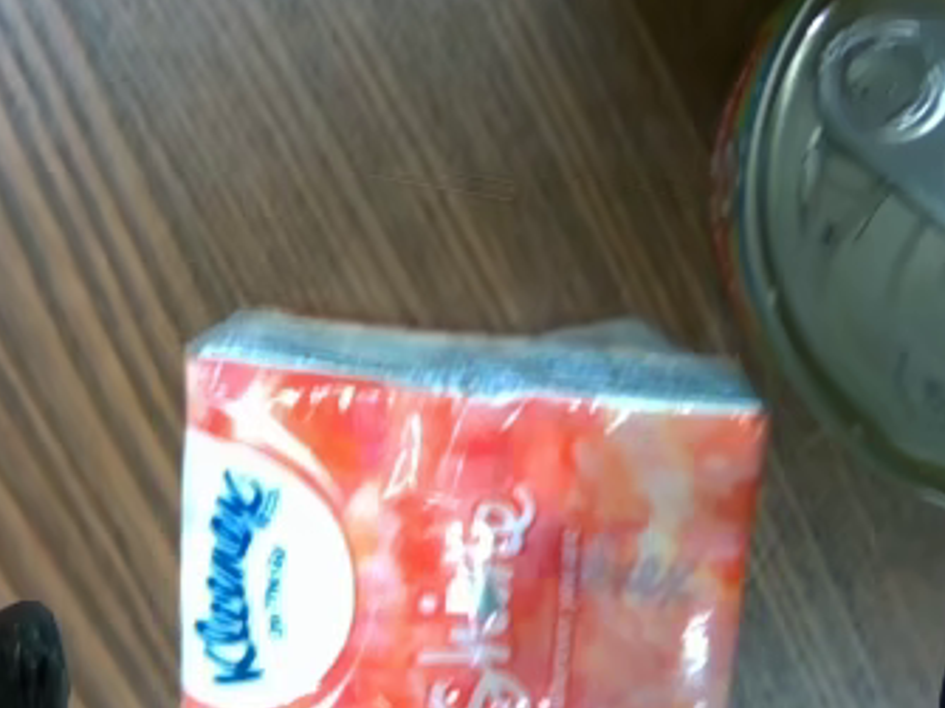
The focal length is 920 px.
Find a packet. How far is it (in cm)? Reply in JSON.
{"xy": [466, 497], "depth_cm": 11.4}
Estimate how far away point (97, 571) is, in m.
0.148
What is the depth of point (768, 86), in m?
0.100
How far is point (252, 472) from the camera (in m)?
0.116
